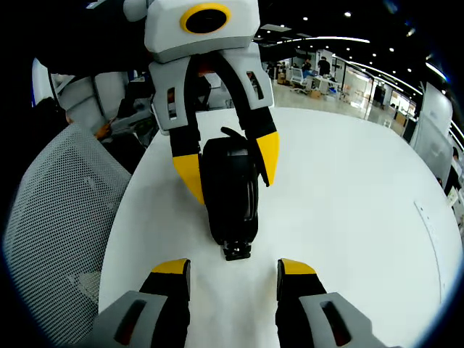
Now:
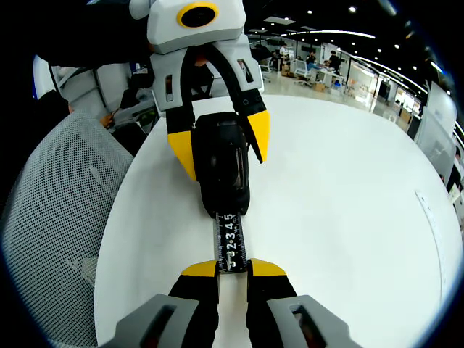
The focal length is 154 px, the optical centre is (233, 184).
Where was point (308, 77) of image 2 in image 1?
[304, 85]
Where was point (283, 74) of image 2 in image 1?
[279, 82]
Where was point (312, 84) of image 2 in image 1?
[308, 91]
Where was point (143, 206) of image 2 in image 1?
[145, 228]
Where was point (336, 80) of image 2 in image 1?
[332, 87]
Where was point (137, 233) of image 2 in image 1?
[141, 256]
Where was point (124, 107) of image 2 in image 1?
[121, 117]
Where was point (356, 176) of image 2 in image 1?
[358, 190]
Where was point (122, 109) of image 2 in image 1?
[119, 118]
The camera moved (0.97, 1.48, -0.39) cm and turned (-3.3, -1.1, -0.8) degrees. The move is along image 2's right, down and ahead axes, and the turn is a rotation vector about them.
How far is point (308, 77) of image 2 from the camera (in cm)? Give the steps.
Same point in image 1: (304, 85)
Lens distortion: too large to triangulate
Depth by eye ≈ 299.1 cm
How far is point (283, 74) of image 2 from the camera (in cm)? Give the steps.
Same point in image 1: (279, 82)
Lens distortion: too large to triangulate
Depth by eye ≈ 347.7 cm
